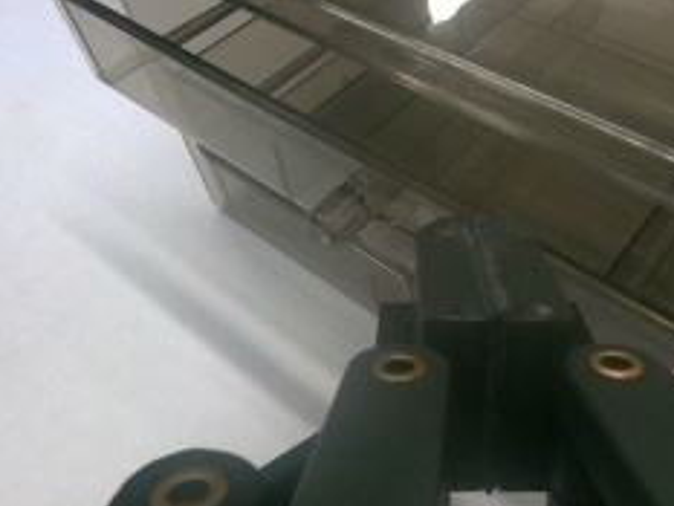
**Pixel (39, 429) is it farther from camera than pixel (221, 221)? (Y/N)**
N

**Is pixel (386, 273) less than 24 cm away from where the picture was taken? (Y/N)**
Y

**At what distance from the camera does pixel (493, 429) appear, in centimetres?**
Close to 8.3 cm.

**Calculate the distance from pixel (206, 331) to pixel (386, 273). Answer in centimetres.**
Close to 7.0 cm.

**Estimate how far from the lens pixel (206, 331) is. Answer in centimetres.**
Its depth is about 21.8 cm.

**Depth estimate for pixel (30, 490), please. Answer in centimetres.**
I'd estimate 19.3 cm.

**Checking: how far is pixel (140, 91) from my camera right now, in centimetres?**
Close to 20.0 cm.

